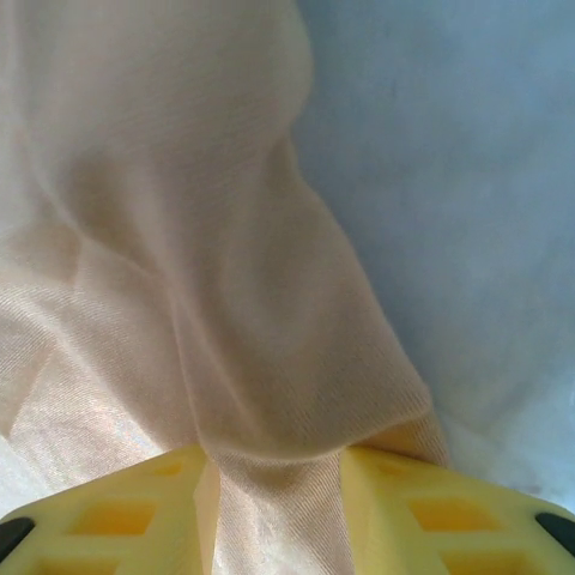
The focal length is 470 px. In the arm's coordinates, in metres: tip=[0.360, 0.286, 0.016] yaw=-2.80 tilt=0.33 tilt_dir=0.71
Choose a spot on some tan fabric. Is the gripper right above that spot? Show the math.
Tan fabric: at (128, 286)
Going straight down, the gripper lands at: (281, 466)
Gap right in the image ≈ -0.031 m
Gap up in the image ≈ 0.033 m
Image right, in the arm's axes = (cos(yaw), sin(yaw)) = (cos(-2.80), sin(-2.80)) = (-0.942, -0.335)
Image up, in the arm's axes = (-sin(yaw), cos(yaw)) = (0.335, -0.942)
Move = gap right · image right + gap up · image up = -0.031 · (-0.942, -0.335) + 0.033 · (0.335, -0.942) = (0.040, -0.021) m
Goal = tip + move = (0.360, 0.286) + (0.040, -0.021) = (0.400, 0.265) m
Length of the move = √(0.040² + (-0.021)²) = 0.045 m
Lined up (within 0.02 m)? 0.045 ≥ 0.02, so no
